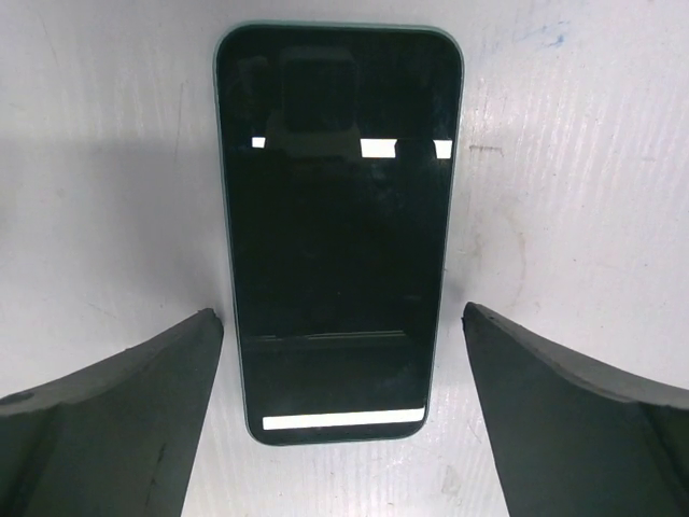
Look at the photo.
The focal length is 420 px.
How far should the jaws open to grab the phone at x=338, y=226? roughly 0.072 metres
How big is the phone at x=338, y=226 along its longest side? roughly 0.151 metres
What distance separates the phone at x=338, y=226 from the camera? roughly 0.137 metres
